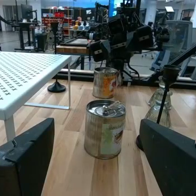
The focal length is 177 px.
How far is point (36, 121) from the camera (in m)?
0.441
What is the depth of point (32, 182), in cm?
7.3
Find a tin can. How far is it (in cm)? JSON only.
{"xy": [104, 129], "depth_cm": 30.6}
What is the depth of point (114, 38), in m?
0.549
